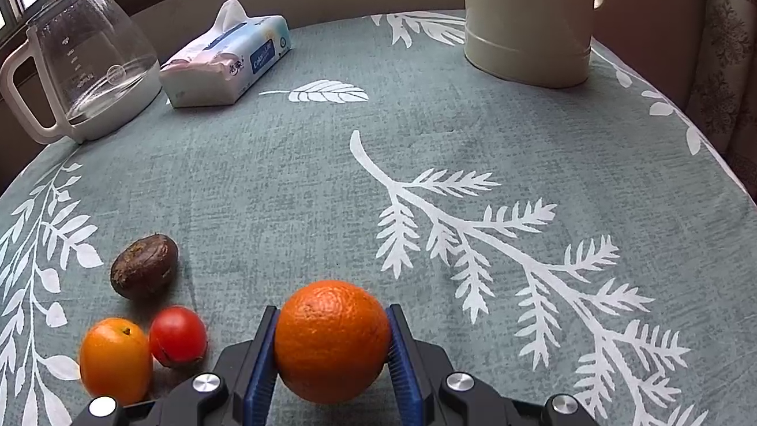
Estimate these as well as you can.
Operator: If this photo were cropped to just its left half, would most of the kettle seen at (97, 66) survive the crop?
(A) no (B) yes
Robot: (B)
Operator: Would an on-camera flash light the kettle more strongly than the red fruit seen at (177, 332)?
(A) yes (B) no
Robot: (B)
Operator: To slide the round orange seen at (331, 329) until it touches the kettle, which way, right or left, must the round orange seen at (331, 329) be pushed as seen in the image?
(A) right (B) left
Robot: (B)
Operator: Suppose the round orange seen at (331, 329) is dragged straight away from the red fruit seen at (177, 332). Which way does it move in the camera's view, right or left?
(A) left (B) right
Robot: (B)
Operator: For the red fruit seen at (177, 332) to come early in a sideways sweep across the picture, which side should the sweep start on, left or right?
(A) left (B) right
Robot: (A)
